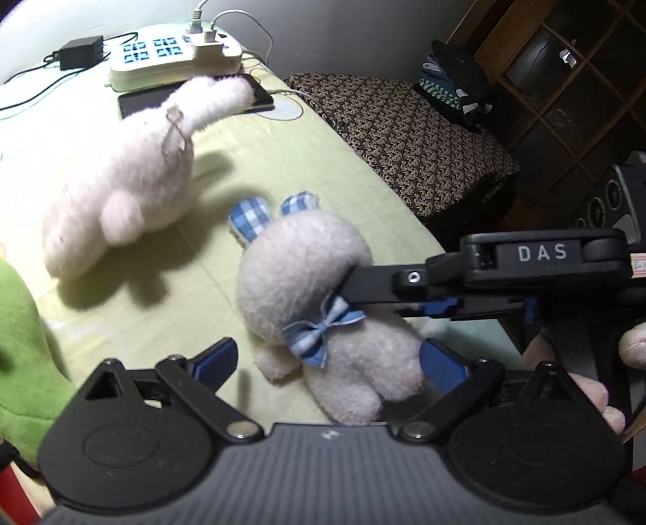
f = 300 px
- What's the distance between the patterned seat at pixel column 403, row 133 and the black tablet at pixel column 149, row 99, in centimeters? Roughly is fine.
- Roughly 56 cm
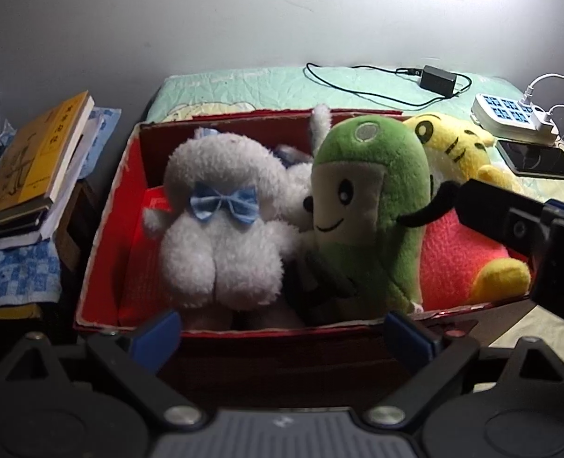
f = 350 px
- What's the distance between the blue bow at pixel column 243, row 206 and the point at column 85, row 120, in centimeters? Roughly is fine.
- Roughly 45 cm
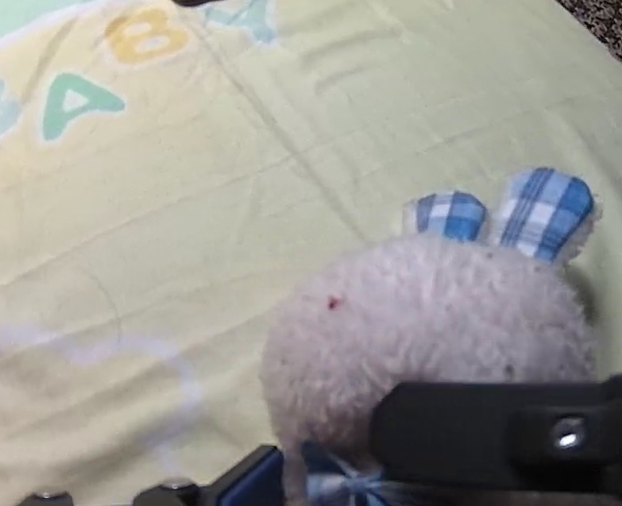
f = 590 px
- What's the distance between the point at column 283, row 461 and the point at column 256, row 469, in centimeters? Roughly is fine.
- Roughly 1 cm
